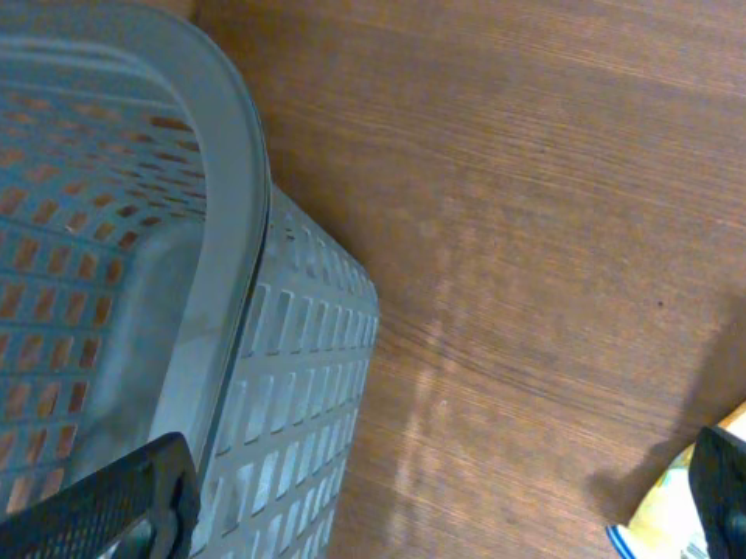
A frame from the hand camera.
Question: How far forward along the gripper's pointing direction does the grey slatted basket at (131, 243) sit relative to the gripper's fingertips?
Answer: 320 millimetres

Question: Give the lateral move that would center the gripper on the grey slatted basket at (131, 243).
Answer: 265 millimetres to the left

